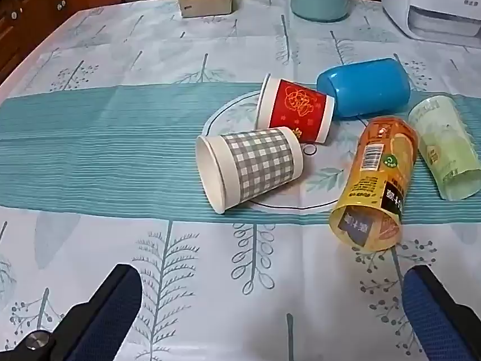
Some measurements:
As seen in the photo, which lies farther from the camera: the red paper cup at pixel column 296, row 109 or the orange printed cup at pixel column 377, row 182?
red paper cup
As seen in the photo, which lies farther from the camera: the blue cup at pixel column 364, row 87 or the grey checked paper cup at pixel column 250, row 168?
blue cup
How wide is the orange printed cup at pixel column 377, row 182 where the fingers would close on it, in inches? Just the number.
2.2
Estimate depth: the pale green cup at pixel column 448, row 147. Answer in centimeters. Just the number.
31.7
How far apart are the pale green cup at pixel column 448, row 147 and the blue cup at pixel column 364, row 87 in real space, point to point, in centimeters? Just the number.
12.5
